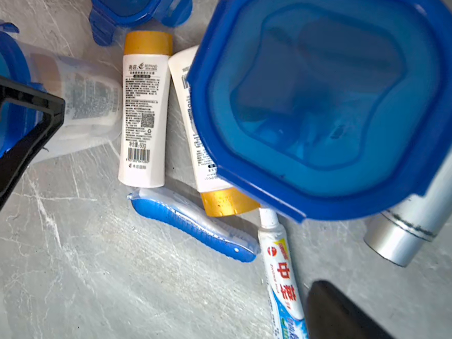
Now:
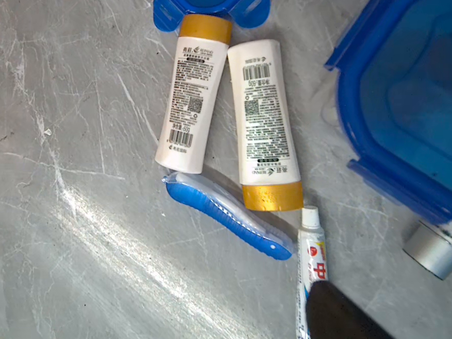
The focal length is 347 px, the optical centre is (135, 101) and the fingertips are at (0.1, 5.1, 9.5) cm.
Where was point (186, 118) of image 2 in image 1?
[140, 135]
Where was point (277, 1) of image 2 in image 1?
[209, 3]
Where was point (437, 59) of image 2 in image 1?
[273, 59]
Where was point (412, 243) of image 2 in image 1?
[370, 231]
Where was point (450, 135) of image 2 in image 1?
[291, 134]
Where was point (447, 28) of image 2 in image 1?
[277, 26]
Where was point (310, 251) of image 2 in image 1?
[269, 252]
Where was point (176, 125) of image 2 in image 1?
[132, 143]
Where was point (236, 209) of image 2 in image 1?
[199, 217]
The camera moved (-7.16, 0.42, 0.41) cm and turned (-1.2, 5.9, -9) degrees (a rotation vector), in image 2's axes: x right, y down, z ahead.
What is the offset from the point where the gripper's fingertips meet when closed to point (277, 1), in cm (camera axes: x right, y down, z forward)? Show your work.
In image 1: (209, 3)
Lens distortion: small
Corrected for the turn = (209, 3) rotated by (1.2, -5.9, 9) degrees = (187, 7)
Shift in x = 187 - 277 = -90 px
Pixels from centre = 187 - 135 = 52 px
Depth = (focal length * move right - pixels from centre * move ahead) / shift = (347 * (-7.16) - 52 * 0.41) / (-90) = (-2484.52 - 21.32) / (-90) = -2505.84 / (-90) = 27.8 cm
Right of the camera ~ 11.4 cm
Down from the camera ~ -7.5 cm
From the fingertips = (right, down, depth) - fingertips = (11.4, -7.5, 27.8) - (0.1, 5.1, 9.5) = (11.3, -12.6, 18.3) cm
Between the fingers? no
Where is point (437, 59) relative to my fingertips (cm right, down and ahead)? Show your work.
In image 1: (273, 59)
Lens distortion: small
Corrected for the turn = (273, 59) rotated by (1.2, -5.9, 9) degrees = (239, 72)
Shift in x = 239 - 437 = -198 px
Pixels from centre = 239 - 135 = 104 px
Depth = (focal length * move right - pixels from centre * move ahead) / shift = (347 * (-7.16) - 104 * 0.41) / (-198) = (-2484.52 - 42.64) / (-198) = -2527.16 / (-198) = 12.8 cm
Right of the camera = (x - centre x) * depth / focal length = (437 - 135) * 12.8 / 347 = 11.1 cm
Down from the camera = (y - centre y) * depth / focal length = (59 - 101) * 12.8 / 347 = -1.5 cm
From the fingertips = (right, down, depth) - fingertips = (11.1, -1.5, 12.8) - (0.1, 5.1, 9.5) = (11.0, -6.6, 3.3) cm
Between the fingers? no
